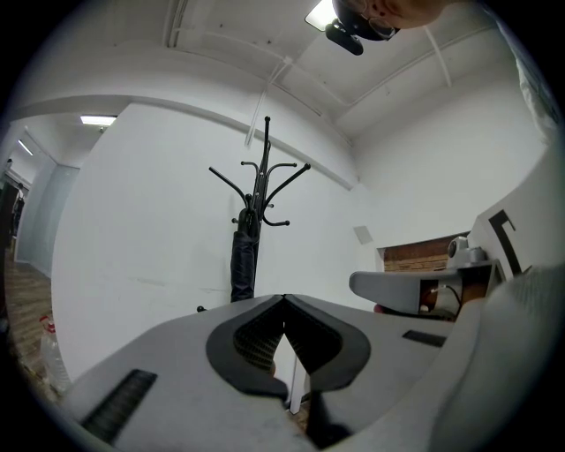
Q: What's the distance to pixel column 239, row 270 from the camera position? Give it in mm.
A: 338 mm
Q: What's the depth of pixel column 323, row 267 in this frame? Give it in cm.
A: 102.7 cm
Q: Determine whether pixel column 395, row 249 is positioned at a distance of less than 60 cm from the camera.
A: no
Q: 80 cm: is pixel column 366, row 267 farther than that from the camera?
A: yes
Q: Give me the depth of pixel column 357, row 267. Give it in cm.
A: 130.5 cm
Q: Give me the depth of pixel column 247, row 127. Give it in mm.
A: 916 mm
